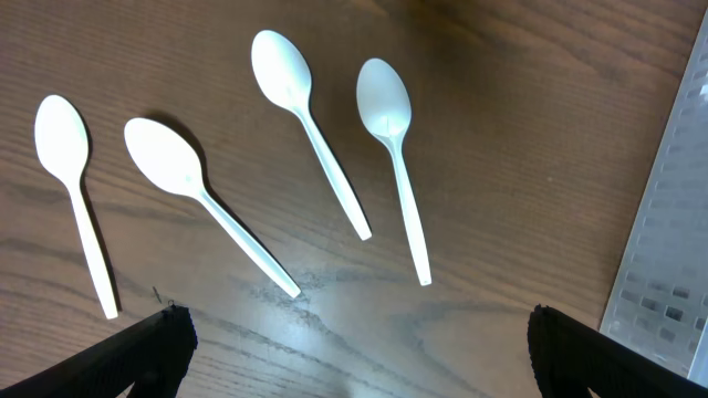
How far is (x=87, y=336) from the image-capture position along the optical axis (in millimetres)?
268

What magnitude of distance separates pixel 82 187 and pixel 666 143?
429 mm

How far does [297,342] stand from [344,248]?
79 millimetres

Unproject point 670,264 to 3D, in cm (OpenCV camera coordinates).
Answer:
(19.9, 4.1, 22.5)

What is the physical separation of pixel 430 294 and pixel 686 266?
0.511 ft

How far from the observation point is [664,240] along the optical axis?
0.774 ft

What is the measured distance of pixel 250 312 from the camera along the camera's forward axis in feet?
0.877

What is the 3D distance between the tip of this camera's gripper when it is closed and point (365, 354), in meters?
0.192

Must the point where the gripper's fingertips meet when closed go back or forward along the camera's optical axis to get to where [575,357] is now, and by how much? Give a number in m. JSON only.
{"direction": "back", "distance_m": 0.020}

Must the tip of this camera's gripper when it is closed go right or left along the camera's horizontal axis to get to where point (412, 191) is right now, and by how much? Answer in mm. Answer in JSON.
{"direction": "right", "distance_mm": 42}

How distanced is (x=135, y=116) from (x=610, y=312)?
1.243 ft

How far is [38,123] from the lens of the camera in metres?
0.260

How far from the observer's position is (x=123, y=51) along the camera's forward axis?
0.260 m

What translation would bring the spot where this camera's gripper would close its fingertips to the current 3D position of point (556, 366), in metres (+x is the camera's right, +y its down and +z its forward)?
(0.047, 0.005, -0.013)

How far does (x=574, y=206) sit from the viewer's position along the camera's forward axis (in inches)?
10.43

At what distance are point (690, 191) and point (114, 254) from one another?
1.308ft

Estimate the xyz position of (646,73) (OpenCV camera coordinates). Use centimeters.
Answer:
(21.4, -9.3, 26.2)

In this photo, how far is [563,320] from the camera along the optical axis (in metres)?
0.081

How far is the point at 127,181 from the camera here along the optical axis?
10.36 inches

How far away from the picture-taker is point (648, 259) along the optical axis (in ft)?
0.798

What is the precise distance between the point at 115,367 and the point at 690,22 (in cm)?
38.4

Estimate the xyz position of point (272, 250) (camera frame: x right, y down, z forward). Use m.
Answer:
(-0.062, 0.037, 0.265)
